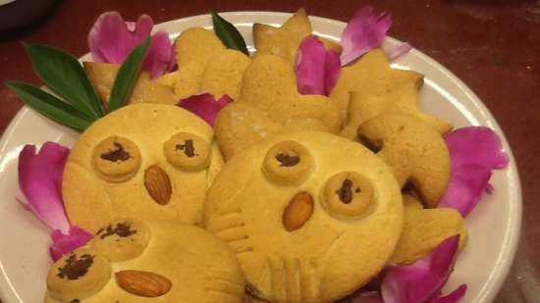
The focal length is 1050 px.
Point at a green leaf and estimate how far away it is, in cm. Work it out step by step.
Position in the image: (50, 106)
Edges: (6, 82), (87, 126)
Size in the image = √((87 − 6)² + (126 − 82)²) = 92 px
Actual size ≈ 4.2 cm
Depth = focal length × actual size ÷ size in the image = 1050 × 4.2 ÷ 92 = 47.9 cm
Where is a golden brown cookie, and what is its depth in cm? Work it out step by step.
Position in the image: (140, 167)
Edges: (62, 190), (215, 145)
Size in the image = √((215 − 62)² + (190 − 145)²) = 159 px
Actual size ≈ 6.7 cm
Depth = focal length × actual size ÷ size in the image = 1050 × 6.7 ÷ 159 = 44.2 cm
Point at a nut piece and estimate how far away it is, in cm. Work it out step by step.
Position in the image: (143, 282)
Edges: (115, 277), (170, 287)
Size in the image = √((170 − 115)² + (287 − 277)²) = 56 px
Actual size ≈ 2.1 cm
Depth = focal length × actual size ÷ size in the image = 1050 × 2.1 ÷ 56 = 39.4 cm
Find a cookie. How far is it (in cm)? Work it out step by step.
Position in the image: (306, 216)
Edges: (206, 206), (401, 226)
Size in the image = √((401 − 206)² + (226 − 206)²) = 196 px
Actual size ≈ 7.7 cm
Depth = focal length × actual size ÷ size in the image = 1050 × 7.7 ÷ 196 = 41.2 cm
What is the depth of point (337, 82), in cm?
48.9
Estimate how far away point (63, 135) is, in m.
0.48
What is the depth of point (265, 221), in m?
0.42
